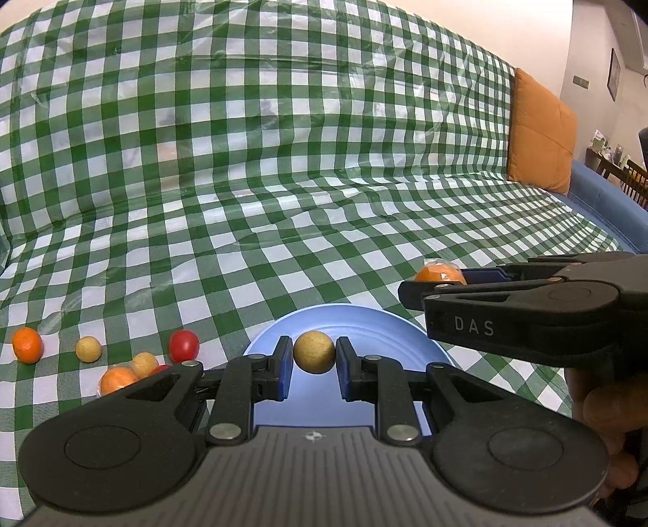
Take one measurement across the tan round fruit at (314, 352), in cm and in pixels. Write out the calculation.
Physical size ~ 2.0 cm
Edge pixels: (314, 330), (314, 373)
Size in the image = 373 - 330 = 43 px
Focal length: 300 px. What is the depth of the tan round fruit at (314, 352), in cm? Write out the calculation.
Distance from the camera = focal length * physical size / size in the image = 300 * 2.0 / 43 = 14.0 cm
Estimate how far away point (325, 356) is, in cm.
13.4
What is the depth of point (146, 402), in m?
0.06
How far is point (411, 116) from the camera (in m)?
0.62
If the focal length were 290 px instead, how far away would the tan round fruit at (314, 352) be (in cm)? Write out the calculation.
Distance from the camera = focal length * physical size / size in the image = 290 * 2.0 / 43 = 13.5 cm
